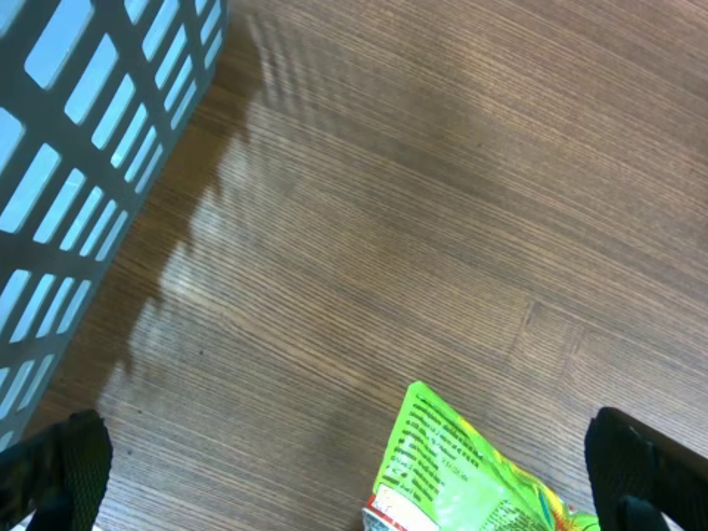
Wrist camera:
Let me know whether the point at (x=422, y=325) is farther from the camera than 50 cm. nope
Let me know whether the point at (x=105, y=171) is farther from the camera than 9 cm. yep
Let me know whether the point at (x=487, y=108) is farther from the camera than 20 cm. yep
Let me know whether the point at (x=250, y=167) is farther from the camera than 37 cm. nope
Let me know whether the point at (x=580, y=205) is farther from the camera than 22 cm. yep
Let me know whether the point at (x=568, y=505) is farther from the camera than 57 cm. nope
